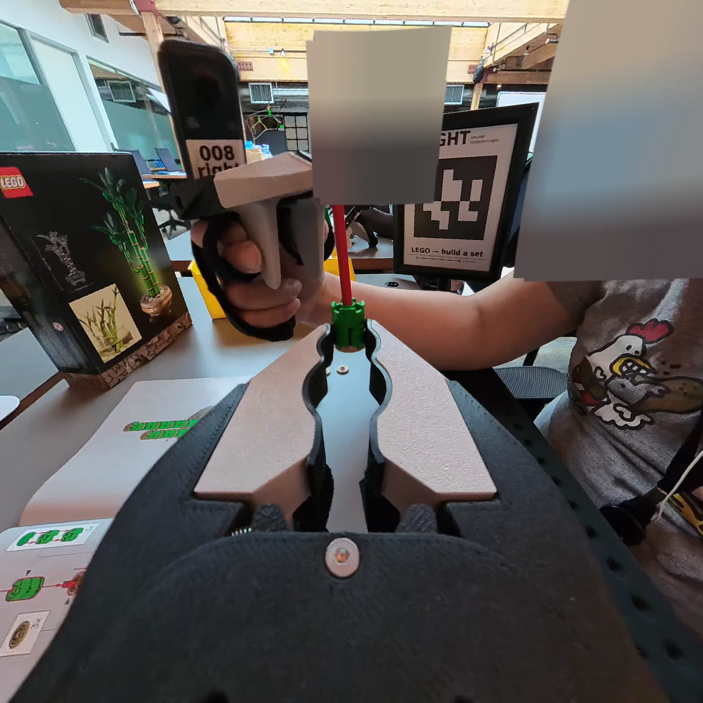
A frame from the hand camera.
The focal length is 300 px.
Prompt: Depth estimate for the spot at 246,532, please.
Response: 6 cm or so.

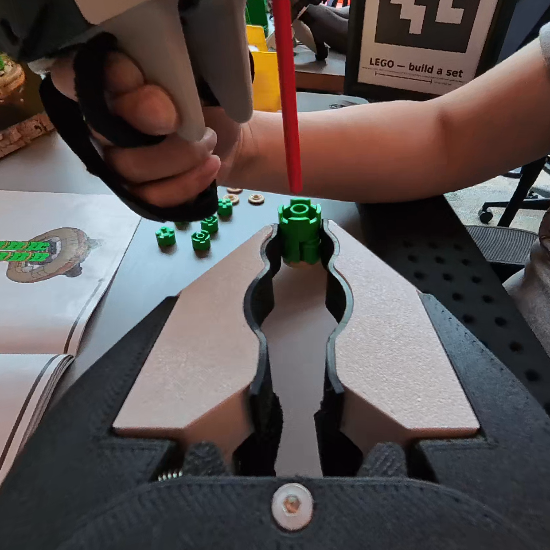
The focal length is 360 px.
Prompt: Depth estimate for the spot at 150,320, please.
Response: 9 cm or so.

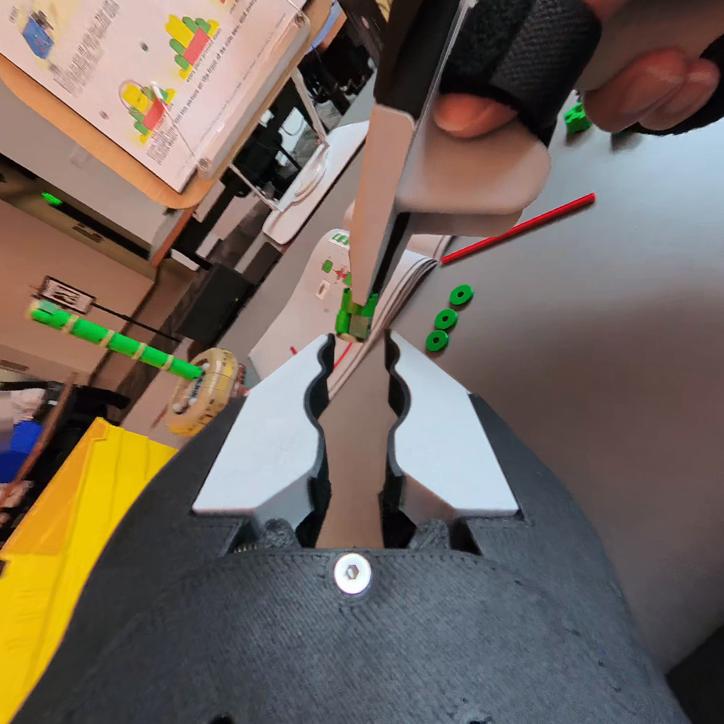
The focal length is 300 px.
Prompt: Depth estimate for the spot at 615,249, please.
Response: 16 cm or so.

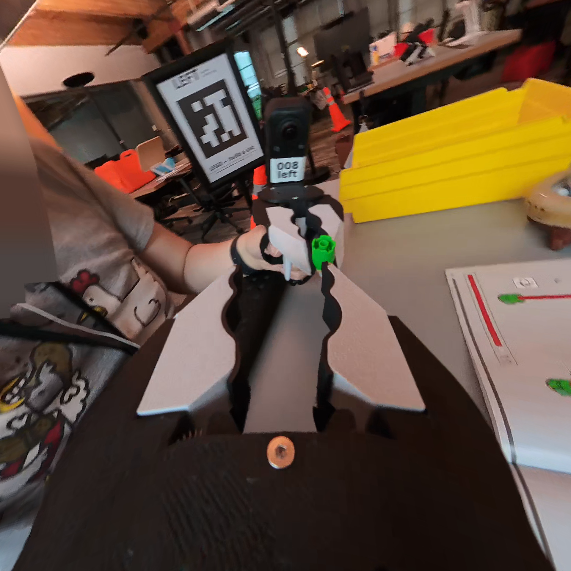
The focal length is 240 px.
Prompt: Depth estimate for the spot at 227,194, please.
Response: 232 cm or so.

